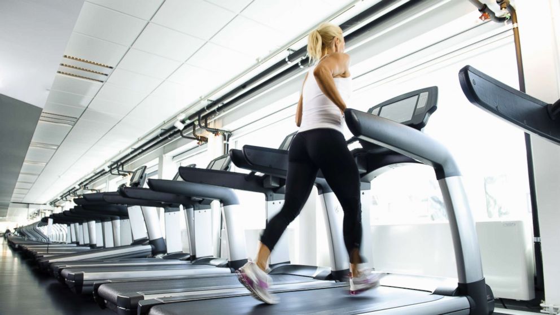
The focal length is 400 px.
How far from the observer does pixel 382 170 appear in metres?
2.44

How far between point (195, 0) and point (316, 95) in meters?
2.09

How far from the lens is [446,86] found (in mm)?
3479

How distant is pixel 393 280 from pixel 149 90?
426 centimetres

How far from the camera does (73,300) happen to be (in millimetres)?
2670

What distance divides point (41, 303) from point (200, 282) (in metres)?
0.99

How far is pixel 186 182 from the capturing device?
3480 mm

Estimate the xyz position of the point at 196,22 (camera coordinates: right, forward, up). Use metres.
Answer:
(-0.78, 3.70, 1.25)

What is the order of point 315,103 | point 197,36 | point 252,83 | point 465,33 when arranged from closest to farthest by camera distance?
point 315,103 → point 465,33 → point 197,36 → point 252,83

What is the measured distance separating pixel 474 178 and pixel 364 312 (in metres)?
2.10

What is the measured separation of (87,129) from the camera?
7.34 metres

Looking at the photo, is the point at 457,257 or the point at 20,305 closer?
the point at 457,257

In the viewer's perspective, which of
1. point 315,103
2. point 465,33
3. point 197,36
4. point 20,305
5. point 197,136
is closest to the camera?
point 315,103

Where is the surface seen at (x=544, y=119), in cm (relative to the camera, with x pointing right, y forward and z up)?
(110, 166, 16)

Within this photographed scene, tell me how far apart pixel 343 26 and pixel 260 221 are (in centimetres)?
324

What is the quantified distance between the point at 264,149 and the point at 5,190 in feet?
41.5

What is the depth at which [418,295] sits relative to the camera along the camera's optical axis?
1855 mm

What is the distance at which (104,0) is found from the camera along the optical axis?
134 inches

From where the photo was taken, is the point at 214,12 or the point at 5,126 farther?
the point at 5,126

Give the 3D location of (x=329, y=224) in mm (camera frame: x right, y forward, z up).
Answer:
(316, 2559, -432)

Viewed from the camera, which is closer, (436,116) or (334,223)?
(334,223)

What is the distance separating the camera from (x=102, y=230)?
22.8 feet

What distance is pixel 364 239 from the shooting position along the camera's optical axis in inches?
93.0
